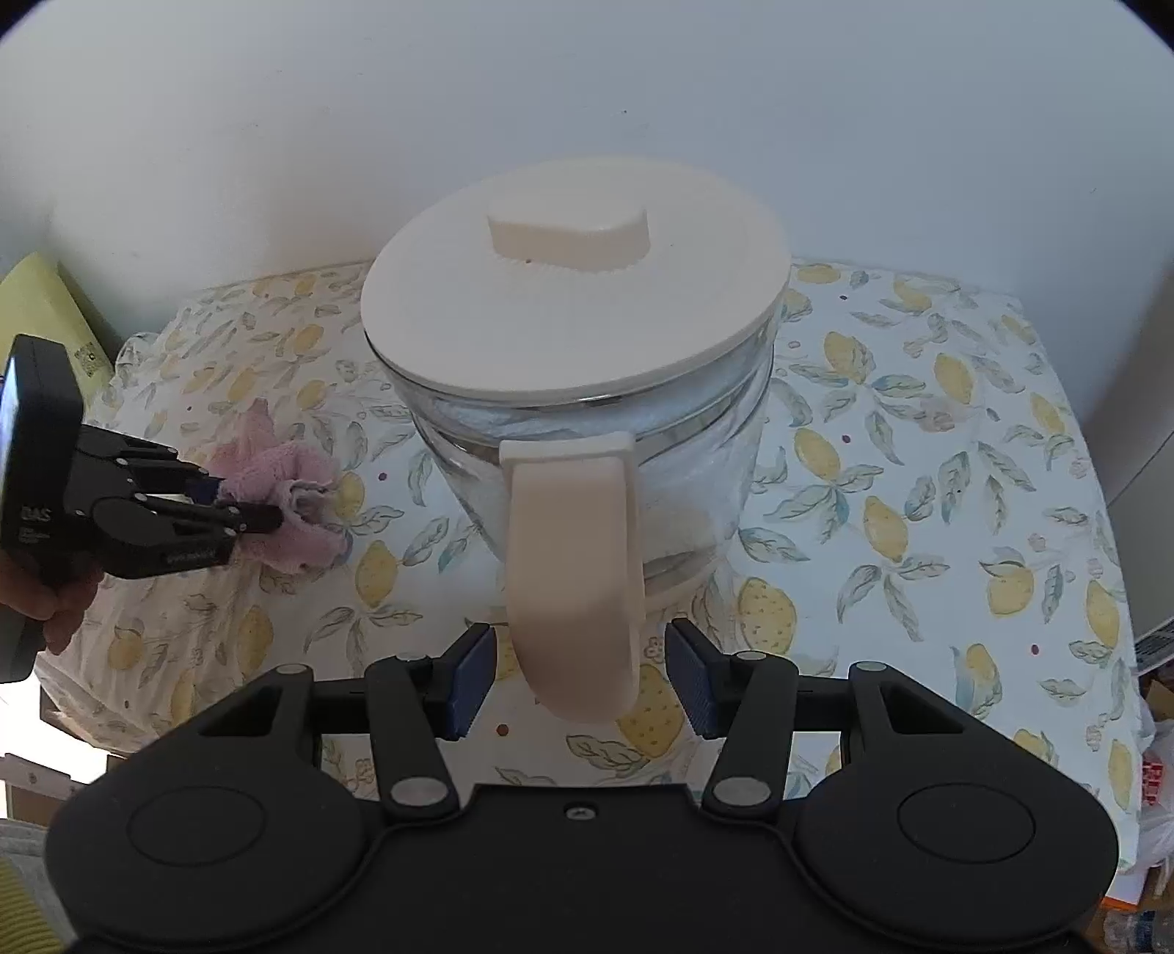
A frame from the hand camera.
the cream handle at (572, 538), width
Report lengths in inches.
1.4 in.
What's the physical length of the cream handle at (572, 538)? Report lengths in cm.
7.9 cm.
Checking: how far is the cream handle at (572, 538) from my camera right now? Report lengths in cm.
13.6 cm.
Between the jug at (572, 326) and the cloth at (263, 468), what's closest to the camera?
The jug.
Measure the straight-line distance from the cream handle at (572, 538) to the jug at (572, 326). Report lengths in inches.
2.2 in.
